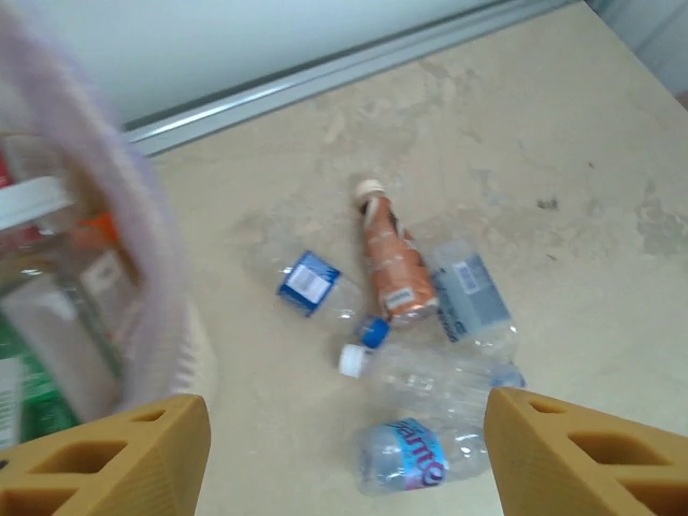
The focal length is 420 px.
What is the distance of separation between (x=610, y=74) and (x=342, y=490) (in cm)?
69.1

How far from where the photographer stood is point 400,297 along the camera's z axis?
400mm

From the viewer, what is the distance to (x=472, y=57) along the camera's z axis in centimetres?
60.9

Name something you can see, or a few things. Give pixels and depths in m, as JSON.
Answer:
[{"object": "grey label", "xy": [473, 297], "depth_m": 0.416}, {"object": "blue-and-pink label", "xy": [415, 453], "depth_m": 0.339}, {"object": "white cap", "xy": [352, 360], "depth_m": 0.402}, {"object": "blue label", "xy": [310, 282], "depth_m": 0.398}]

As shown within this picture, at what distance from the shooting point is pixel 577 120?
59.2 cm

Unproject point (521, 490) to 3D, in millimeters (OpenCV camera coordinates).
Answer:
(34, 43, 76)

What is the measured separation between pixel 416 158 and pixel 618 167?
29.1 centimetres

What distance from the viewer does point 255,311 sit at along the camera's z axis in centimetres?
43.5

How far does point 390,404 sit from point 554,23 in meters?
0.642

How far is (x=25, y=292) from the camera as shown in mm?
211

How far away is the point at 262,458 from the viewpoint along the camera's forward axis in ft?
1.274

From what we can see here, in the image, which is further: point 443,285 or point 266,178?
point 266,178

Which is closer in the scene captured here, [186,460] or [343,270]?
[186,460]

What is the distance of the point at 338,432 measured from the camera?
40.5cm

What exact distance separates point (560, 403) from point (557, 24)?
2.512 feet

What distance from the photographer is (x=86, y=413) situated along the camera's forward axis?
0.228 meters

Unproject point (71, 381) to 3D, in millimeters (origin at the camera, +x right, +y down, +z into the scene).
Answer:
(-144, 67, 222)

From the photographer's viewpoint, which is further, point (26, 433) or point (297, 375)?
point (297, 375)
